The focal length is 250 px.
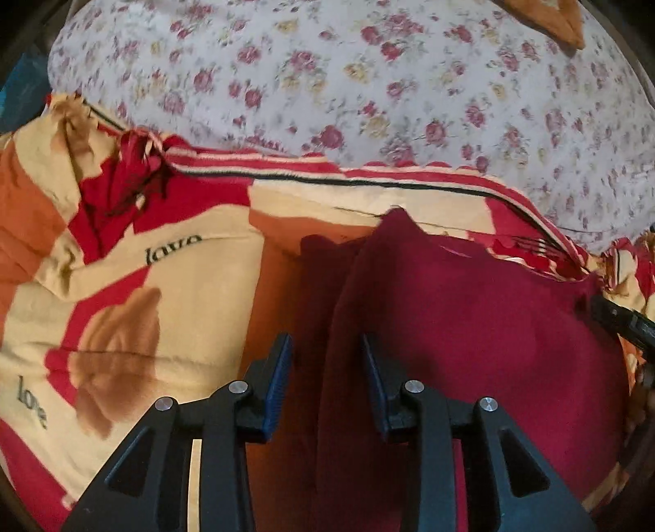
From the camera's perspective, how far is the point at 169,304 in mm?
140

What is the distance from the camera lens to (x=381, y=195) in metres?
0.23

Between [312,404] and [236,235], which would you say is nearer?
[312,404]

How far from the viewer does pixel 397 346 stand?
11.9 centimetres

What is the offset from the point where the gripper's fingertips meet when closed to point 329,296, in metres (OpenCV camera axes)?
(0.001, -0.023, 0.012)

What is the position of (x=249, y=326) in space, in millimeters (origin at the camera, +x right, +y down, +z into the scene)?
(-48, 32, 147)

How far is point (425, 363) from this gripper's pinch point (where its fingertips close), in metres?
0.05

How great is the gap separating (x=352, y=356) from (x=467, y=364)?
0.217 ft

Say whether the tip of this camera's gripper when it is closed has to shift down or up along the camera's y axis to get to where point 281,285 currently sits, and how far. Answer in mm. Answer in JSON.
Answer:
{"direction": "up", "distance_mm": 28}

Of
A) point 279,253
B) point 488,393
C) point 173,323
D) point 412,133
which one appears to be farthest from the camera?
point 412,133

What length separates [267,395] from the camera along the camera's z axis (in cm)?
7.6

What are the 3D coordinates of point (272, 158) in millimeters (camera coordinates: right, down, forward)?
(-57, -119, 234)

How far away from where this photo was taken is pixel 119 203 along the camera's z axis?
0.18 metres

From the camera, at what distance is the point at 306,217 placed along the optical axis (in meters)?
0.22

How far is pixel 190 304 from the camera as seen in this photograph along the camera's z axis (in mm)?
145

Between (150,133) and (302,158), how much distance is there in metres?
0.17

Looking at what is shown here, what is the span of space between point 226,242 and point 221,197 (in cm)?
6.0

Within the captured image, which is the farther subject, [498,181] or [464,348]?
[498,181]

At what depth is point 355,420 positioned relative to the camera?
10.0cm

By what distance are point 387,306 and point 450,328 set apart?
0.04m

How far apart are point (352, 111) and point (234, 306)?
0.21 meters

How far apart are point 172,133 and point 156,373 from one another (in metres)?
0.25

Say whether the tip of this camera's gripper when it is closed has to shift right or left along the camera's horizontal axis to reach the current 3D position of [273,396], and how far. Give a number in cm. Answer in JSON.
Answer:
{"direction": "left", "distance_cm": 1.8}

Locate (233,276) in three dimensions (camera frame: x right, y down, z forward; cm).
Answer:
(-6.6, 0.1, 16.7)

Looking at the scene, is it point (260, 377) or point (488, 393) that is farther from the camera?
point (488, 393)

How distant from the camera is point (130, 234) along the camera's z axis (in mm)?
187

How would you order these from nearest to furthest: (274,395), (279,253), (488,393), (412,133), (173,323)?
(274,395) < (488,393) < (173,323) < (279,253) < (412,133)
